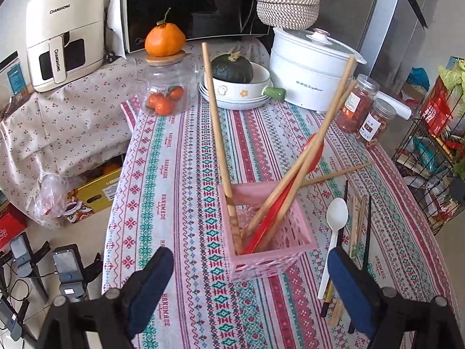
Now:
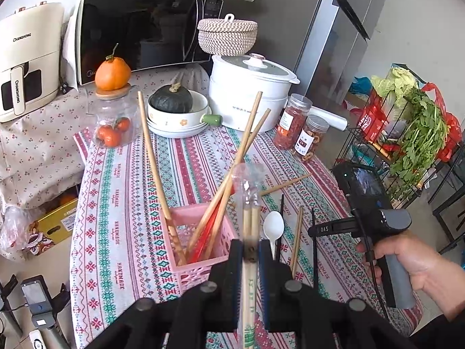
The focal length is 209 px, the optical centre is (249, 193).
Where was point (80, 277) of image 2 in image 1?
[116, 253]
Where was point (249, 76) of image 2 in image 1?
[314, 50]
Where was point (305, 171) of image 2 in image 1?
[369, 158]
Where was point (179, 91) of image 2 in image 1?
[239, 61]
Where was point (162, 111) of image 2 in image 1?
[221, 80]
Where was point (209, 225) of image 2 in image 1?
[276, 207]
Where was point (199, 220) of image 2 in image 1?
[264, 200]
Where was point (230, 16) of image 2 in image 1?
out of view
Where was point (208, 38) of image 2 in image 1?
[268, 9]
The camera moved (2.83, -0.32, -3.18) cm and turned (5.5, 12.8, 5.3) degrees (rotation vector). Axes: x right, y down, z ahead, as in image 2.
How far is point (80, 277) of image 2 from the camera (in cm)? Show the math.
In image 1: (116, 253)
Lens distortion: too large to triangulate
Estimated depth ≈ 20.8 cm
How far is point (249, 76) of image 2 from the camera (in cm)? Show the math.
In image 1: (314, 50)
Lens distortion: too large to triangulate
Estimated depth ≈ 42.7 cm
